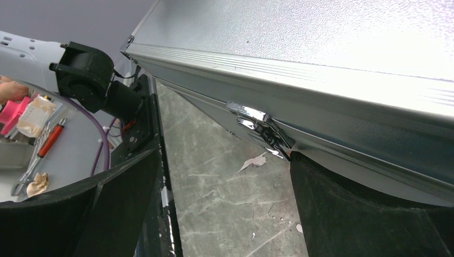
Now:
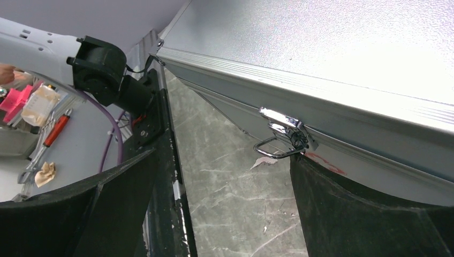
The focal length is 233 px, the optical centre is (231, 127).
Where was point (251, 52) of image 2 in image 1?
[212, 37]
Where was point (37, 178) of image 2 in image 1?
[29, 189]
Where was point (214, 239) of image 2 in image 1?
[202, 248]
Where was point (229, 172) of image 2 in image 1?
[217, 175]
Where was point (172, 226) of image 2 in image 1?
[160, 235]
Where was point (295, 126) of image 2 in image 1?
[262, 120]
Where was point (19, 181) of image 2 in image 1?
[12, 193]
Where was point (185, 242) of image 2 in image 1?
[172, 251]
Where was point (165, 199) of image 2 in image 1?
[153, 206]
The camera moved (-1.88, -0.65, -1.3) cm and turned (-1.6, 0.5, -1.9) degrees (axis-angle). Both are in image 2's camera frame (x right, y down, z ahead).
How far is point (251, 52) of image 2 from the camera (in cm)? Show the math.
Same point in image 1: (212, 37)
Lens distortion: small
With the camera's turn undone = (212, 37) rotated by (1.6, -0.5, 1.9) degrees = (213, 29)
Shift in x = 213 - 251 = -38 px
Pixels from centre = 213 - 231 = -18 px
Depth = (focal length * move right - pixels from centre * move ahead) / shift = (233 * (-1.88) - (-18) * (-1.3)) / (-38) = (-438.04 - 23.4) / (-38) = -461.44 / (-38) = 12.1 cm
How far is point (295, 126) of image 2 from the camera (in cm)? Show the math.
Same point in image 1: (262, 120)
Lens distortion: small
With the camera's turn undone = (262, 120) rotated by (1.6, -0.5, 1.9) degrees = (260, 114)
Shift in x = 260 - 295 = -35 px
Pixels from centre = 260 - 231 = 29 px
Depth = (focal length * move right - pixels from centre * move ahead) / shift = (233 * (-1.88) - 29 * (-1.3)) / (-35) = (-438.04 - (-37.7)) / (-35) = -400.34 / (-35) = 11.4 cm
